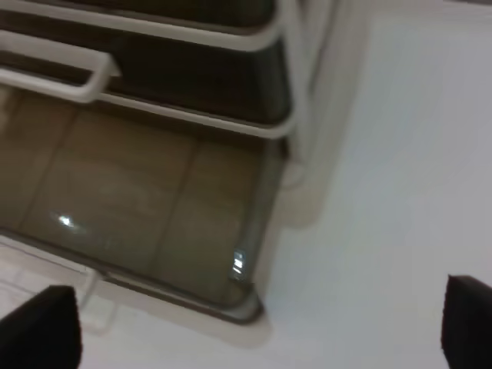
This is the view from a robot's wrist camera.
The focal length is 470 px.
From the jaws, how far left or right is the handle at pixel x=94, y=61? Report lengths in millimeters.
Left by 102 millimeters
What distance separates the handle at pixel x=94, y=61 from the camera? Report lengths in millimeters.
332 millimeters
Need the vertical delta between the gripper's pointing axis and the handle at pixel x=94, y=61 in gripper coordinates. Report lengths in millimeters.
Up by 26 millimeters
